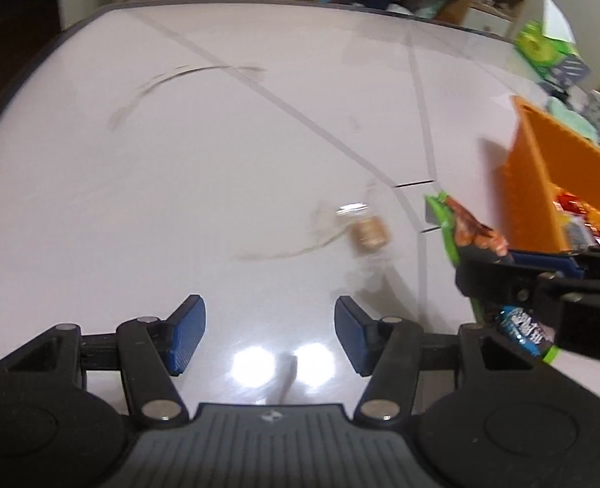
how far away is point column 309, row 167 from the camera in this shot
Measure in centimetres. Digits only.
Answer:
28.2
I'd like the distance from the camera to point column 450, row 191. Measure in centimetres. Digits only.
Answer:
31.0
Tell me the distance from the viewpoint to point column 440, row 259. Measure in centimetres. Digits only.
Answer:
26.7
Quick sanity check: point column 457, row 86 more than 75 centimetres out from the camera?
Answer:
No.
